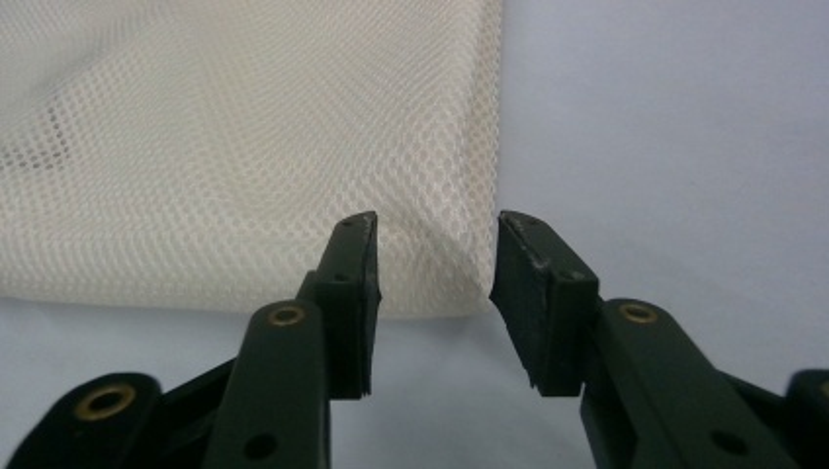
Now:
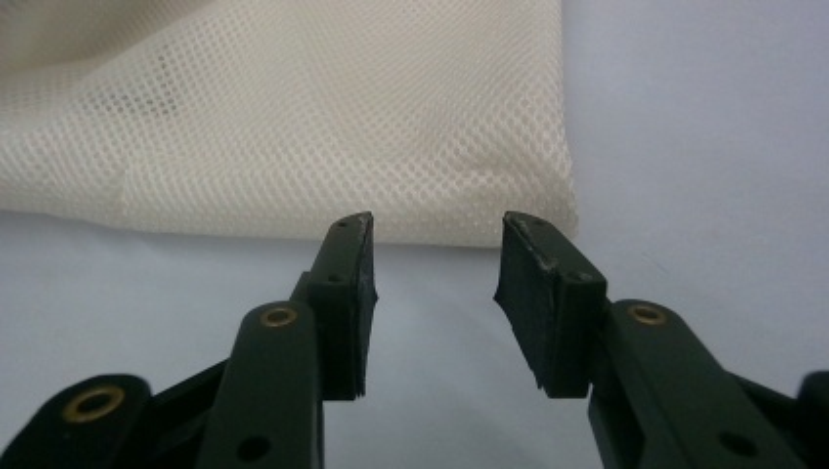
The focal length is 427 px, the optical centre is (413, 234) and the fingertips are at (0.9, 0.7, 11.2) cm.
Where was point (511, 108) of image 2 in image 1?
[402, 153]
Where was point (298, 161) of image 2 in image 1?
[172, 221]
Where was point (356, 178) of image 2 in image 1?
[234, 240]
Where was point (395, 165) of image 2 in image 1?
[280, 223]
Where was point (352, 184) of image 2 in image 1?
[228, 247]
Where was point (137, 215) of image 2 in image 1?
[9, 285]
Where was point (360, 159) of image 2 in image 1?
[242, 217]
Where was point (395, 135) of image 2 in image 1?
[283, 189]
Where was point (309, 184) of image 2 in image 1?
[182, 248]
